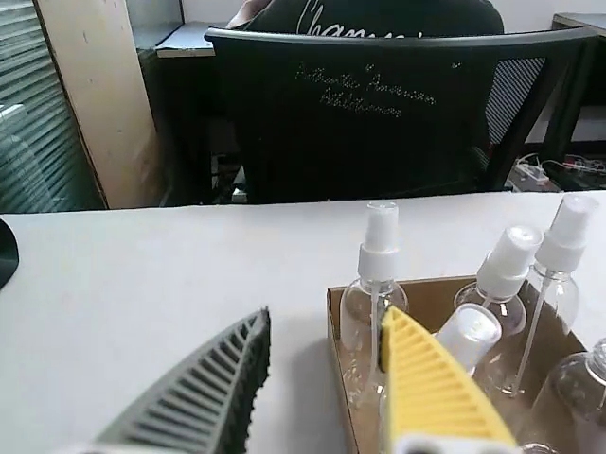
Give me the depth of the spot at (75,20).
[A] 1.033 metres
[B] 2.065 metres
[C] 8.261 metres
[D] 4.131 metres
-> A
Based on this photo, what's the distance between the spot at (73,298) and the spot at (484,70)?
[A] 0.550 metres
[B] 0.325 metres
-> A
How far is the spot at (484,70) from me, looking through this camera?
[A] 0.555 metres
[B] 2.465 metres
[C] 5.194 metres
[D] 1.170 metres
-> A
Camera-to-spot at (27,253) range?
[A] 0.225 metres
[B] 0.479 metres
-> B
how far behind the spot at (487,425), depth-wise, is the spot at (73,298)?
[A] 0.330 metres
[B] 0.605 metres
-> A
